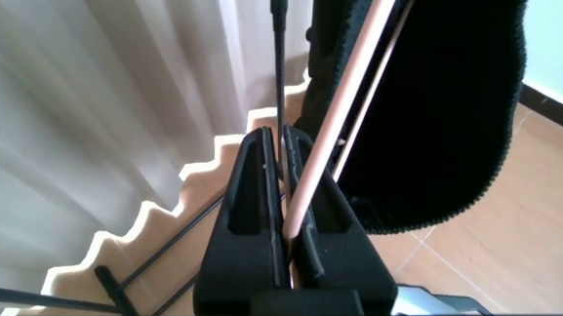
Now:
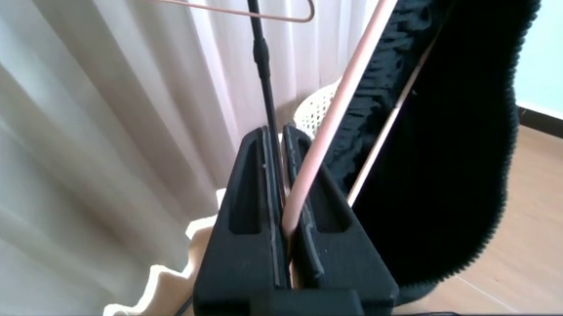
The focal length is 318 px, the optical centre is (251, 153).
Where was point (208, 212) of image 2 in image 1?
[204, 156]
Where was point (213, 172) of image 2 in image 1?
[213, 117]
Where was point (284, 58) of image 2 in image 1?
[303, 6]
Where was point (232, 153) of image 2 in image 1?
[235, 102]
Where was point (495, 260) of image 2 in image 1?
[472, 242]
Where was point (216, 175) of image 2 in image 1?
[216, 121]
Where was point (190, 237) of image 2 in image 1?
[183, 179]
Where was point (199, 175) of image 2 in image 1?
[198, 120]
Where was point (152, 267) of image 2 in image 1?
[143, 203]
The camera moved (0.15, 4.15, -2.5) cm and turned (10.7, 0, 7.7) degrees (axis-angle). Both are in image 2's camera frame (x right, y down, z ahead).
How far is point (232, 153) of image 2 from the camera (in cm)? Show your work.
In image 1: (235, 102)
Lens distortion: small
Corrected for the turn = (235, 102) rotated by (-10.7, 0, -7.7) degrees = (233, 164)
Parallax in y = 164 − 153 = 11 px
Pixels from centre = 164 − 153 = 11 px
Depth = (focal length × move down − pixels from centre × move ahead) / parallax = (318 × 4.15 − 11 × (-2.5)) / 11 = (1319.7 − (-27.5)) / 11 = 1347.2 / 11 = 122.5 cm
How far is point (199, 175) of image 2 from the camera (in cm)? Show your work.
In image 1: (198, 120)
Lens distortion: small
Corrected for the turn = (198, 120) rotated by (-10.7, 0, -7.7) degrees = (198, 187)
Parallax in y = 187 − 175 = 12 px
Pixels from centre = 187 − 153 = 34 px
Depth = (focal length × move down − pixels from centre × move ahead) / parallax = (318 × 4.15 − 34 × (-2.5)) / 12 = (1319.7 − (-85)) / 12 = 1404.7 / 12 = 117.1 cm
